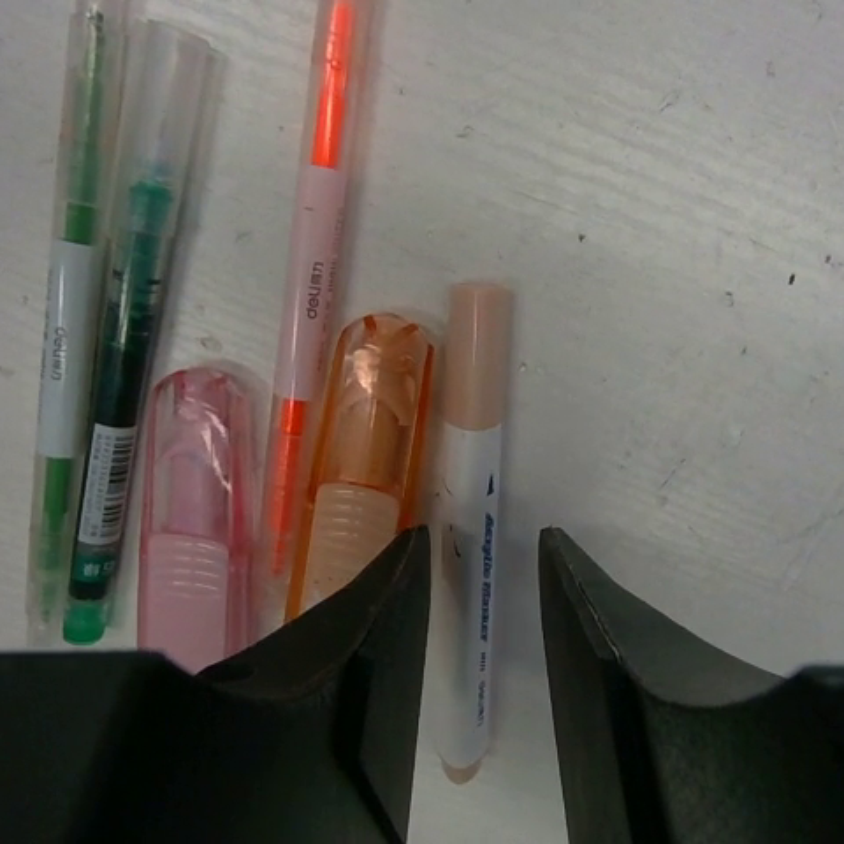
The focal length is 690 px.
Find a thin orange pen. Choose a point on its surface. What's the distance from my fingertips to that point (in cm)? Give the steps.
Where the fingertips would meet: pixel (482, 516), depth ≈ 14.9 cm
Thin orange pen: pixel (327, 180), depth ≈ 14.1 cm
Ahead = object depth − fingertip depth = 14.1 − 14.9 = -0.8 cm
Right of the fingertips ≈ -3.1 cm
Down from the fingertips ≈ -6.9 cm
Distance = √(ahead² + right² + down²) = √((-0.8)² + (-3.1)² + (-6.9)²) = 7.6 cm
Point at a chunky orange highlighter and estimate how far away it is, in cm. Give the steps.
Location: (363, 484)
Opposite edges: (313, 462), (417, 481)
Size in pixels = √((417 − 313)² + (481 − 462)²) = 106 px
Actual size ≈ 2.3 cm
Distance = focal length × actual size / size in pixels = 690 × 2.3 / 106 = 15.0 cm
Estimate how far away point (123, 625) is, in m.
0.18
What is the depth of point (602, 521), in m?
0.16
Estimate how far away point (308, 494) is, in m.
0.16
